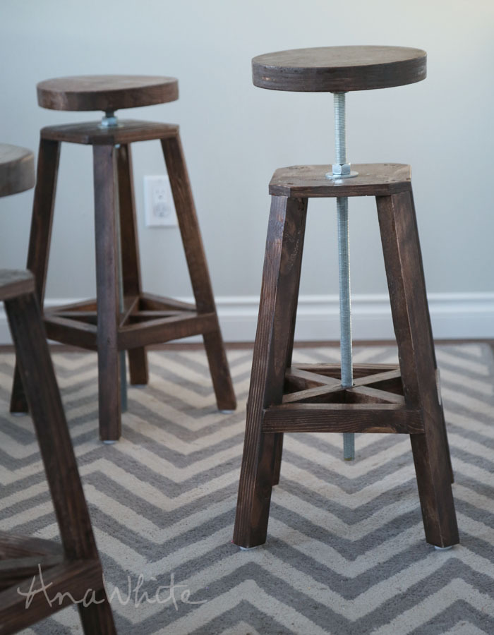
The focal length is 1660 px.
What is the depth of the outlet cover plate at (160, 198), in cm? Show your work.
Opposite edges: (158, 175), (161, 227)
True size ~ 11.7 cm
Size in the image = sqrt((161 - 158)**2 + (227 - 175)**2) = 52 px
Depth = focal length * true size / size in the image = 1660 * 11.7 / 52 = 373.5 cm
